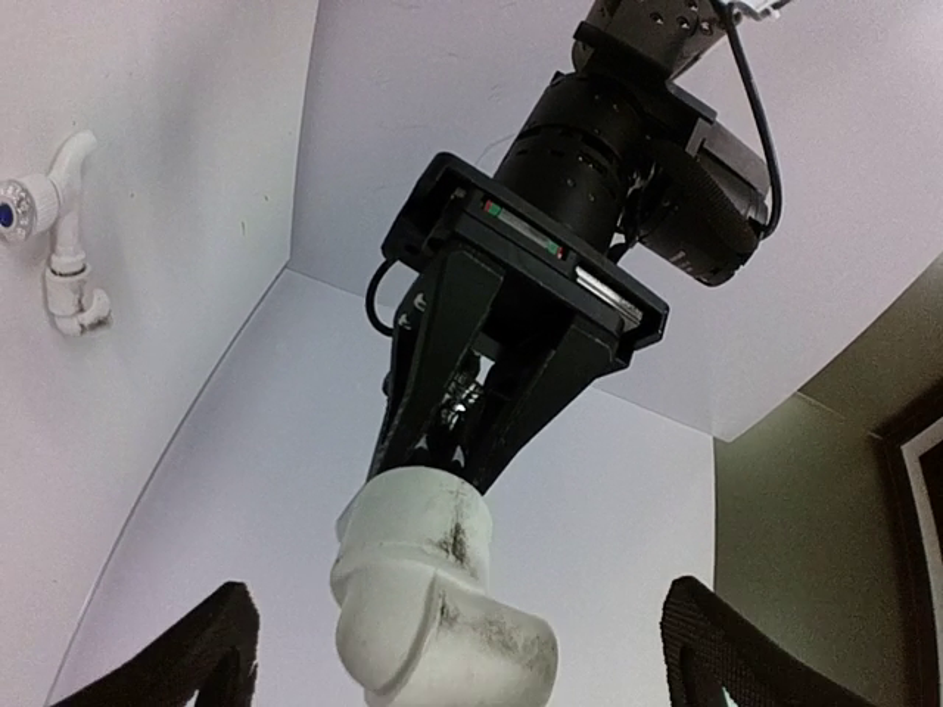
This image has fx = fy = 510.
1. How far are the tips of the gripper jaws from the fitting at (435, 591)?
approx. 0.4 inches
